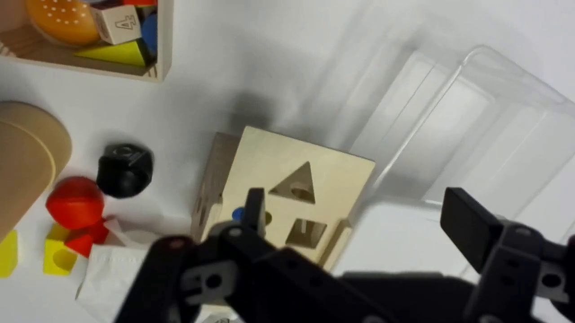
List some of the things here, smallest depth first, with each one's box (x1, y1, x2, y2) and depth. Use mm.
1. wooden tray: [0, 0, 174, 83]; 285 mm
2. wooden number block: [91, 4, 142, 45]; 292 mm
3. wooden shape sorter box: [192, 127, 375, 271]; 302 mm
4. orange toy: [25, 0, 100, 46]; 302 mm
5. yellow block: [74, 40, 148, 67]; 312 mm
6. brown cylindrical container: [0, 102, 71, 241]; 320 mm
7. black round object: [96, 144, 153, 199]; 358 mm
8. red ball: [46, 177, 104, 230]; 370 mm
9. white tissue: [76, 245, 147, 323]; 391 mm
10. red block: [65, 219, 109, 258]; 397 mm
11. yellow block: [0, 230, 18, 278]; 423 mm
12. yellow block: [43, 223, 77, 275]; 425 mm
13. clear plastic container: [350, 46, 575, 218]; 467 mm

